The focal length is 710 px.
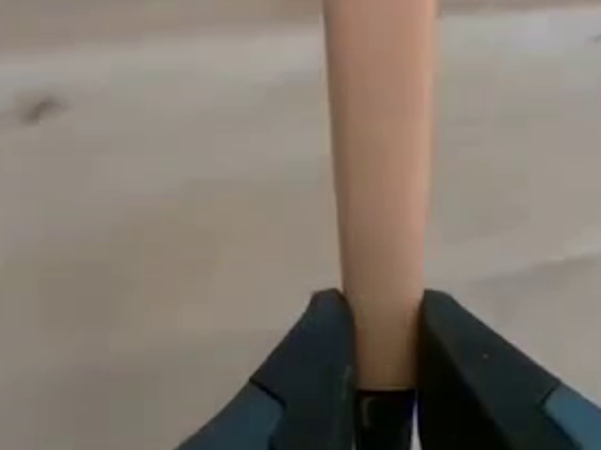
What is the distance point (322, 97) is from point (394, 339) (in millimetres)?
147

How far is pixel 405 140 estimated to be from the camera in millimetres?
96

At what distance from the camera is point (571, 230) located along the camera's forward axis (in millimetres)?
251

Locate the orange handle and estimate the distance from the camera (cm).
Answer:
(374, 352), 10.1 cm

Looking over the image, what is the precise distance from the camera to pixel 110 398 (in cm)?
20.4

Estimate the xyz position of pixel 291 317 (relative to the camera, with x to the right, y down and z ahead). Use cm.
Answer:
(-0.3, 2.9, 22.1)

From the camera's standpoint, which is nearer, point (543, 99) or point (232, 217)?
point (232, 217)

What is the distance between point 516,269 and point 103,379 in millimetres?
139

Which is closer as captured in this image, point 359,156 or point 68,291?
point 359,156

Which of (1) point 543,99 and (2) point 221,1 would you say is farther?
(1) point 543,99

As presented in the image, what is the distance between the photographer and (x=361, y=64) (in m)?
0.093

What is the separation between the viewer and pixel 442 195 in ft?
0.789

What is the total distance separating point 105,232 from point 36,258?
2.1 centimetres

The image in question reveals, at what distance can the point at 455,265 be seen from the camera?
0.237 m

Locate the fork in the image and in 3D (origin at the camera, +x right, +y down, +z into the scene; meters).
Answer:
(374,70), at (0.010, -0.020, 0.093)

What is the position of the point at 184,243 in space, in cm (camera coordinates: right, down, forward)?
(-3.5, 0.6, 21.7)

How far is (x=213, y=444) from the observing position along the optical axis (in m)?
0.062

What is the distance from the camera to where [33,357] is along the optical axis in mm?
201

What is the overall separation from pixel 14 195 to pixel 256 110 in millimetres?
78
